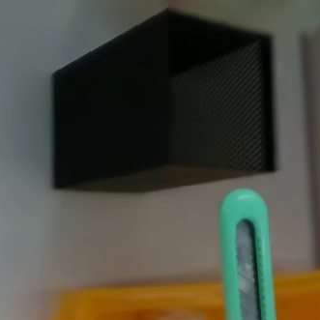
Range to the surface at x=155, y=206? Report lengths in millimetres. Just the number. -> 389
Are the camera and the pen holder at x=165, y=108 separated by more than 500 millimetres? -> nope
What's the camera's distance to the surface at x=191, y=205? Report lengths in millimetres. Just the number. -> 410
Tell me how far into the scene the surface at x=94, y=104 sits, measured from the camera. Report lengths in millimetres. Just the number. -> 312
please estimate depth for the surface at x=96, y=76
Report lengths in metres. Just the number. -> 0.312
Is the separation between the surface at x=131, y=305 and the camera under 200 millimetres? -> nope
